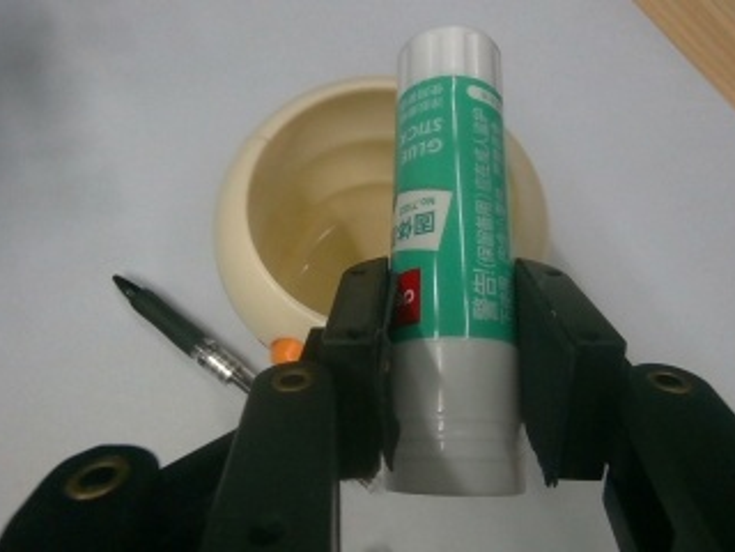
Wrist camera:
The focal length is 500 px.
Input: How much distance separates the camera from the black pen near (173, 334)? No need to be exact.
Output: 0.23 m
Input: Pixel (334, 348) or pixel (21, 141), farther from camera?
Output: Pixel (21, 141)
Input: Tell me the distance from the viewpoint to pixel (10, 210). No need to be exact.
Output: 0.26 m
